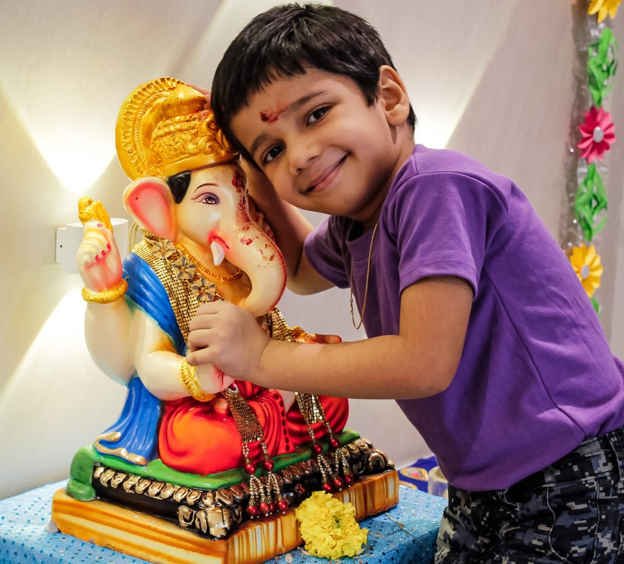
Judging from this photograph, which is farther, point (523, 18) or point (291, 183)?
point (523, 18)

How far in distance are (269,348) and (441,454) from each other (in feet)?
0.85

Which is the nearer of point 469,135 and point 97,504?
point 97,504

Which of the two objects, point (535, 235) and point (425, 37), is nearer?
point (535, 235)

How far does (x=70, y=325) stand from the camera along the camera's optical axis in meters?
1.20

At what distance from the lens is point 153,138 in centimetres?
97

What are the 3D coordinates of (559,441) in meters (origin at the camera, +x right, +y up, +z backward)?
(0.28, -0.18, -0.89)

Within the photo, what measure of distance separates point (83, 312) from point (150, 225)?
0.32 metres

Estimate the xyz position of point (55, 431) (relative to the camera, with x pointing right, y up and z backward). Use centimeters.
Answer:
(-40, -23, -120)

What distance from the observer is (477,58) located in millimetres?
1917

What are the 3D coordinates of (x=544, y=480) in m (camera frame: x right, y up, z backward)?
(0.27, -0.23, -0.91)

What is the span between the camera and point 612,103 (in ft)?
8.00

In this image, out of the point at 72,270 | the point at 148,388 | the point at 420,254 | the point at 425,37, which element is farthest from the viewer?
the point at 425,37

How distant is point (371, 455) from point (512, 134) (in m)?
1.26

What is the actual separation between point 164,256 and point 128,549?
0.36m

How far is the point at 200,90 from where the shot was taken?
3.30 ft

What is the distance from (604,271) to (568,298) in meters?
1.69

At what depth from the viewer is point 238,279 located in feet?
3.32

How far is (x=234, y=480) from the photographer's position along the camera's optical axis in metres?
0.92

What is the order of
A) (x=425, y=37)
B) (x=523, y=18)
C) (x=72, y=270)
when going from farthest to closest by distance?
(x=523, y=18) > (x=425, y=37) > (x=72, y=270)

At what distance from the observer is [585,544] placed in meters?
0.90

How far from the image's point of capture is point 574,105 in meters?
2.32

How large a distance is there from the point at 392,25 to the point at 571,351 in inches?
38.2
